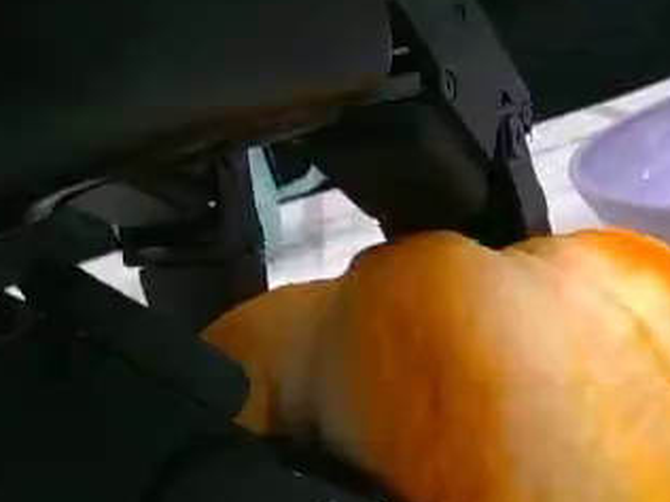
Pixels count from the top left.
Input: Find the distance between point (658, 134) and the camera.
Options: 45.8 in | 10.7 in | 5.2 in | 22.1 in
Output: 10.7 in
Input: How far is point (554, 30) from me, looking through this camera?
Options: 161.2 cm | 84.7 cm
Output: 84.7 cm
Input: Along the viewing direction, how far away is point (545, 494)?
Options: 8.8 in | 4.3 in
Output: 4.3 in
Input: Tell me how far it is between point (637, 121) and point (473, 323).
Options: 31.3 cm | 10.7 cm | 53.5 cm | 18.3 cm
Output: 18.3 cm
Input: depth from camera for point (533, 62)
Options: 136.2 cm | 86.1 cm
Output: 86.1 cm
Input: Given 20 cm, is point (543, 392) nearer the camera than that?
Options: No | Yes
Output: Yes
